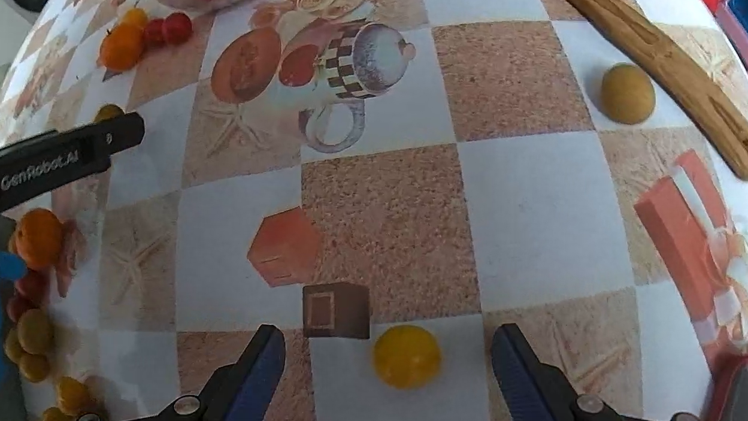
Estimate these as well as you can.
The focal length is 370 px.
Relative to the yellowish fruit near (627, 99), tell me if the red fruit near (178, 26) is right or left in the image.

left

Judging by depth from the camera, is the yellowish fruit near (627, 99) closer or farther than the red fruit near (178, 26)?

closer

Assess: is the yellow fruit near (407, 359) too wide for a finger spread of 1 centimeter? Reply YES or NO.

YES

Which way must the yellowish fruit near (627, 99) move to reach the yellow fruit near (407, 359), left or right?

left

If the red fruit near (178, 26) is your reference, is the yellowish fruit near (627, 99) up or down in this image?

down

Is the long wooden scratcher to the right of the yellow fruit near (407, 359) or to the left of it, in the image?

right

